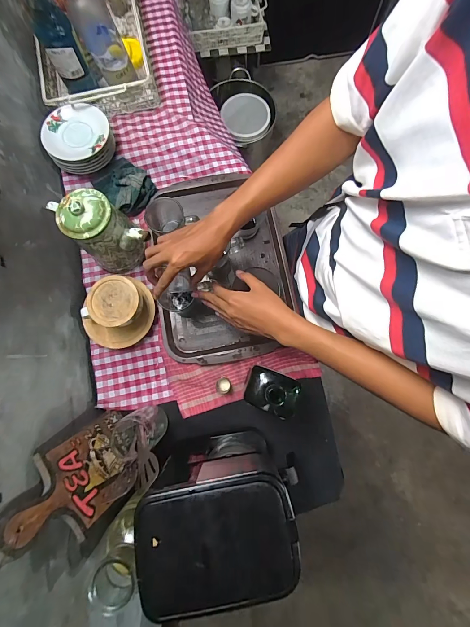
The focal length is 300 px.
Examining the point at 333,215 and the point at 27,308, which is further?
the point at 27,308

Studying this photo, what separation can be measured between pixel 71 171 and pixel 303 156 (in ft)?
1.909

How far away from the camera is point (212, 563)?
40.7cm

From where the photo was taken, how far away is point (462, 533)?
130.0 cm

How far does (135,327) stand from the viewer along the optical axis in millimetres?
667

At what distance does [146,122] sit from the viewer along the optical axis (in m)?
0.707

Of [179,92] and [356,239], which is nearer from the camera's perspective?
[356,239]

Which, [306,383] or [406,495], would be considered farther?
[406,495]

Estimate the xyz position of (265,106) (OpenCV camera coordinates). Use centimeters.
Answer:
(13.6, -92.7, 123.0)

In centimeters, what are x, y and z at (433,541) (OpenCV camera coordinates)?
(78.3, 87.7, 132.2)

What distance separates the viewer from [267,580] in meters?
0.410

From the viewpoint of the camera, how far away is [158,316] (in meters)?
0.687

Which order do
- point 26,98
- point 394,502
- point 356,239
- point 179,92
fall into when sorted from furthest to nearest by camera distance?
point 394,502
point 179,92
point 26,98
point 356,239

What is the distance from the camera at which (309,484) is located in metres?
0.657

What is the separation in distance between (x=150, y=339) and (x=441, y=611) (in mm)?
1562

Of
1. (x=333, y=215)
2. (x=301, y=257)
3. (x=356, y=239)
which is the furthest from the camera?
(x=301, y=257)

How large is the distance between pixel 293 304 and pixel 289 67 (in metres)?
1.686

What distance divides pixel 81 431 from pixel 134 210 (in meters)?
0.479

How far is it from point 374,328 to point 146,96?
746mm

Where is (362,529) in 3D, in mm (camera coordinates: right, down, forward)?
(500, 827, 1308)

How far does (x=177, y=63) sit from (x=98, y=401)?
0.857 m

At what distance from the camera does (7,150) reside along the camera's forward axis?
524 mm

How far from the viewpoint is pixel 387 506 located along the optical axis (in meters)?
1.309
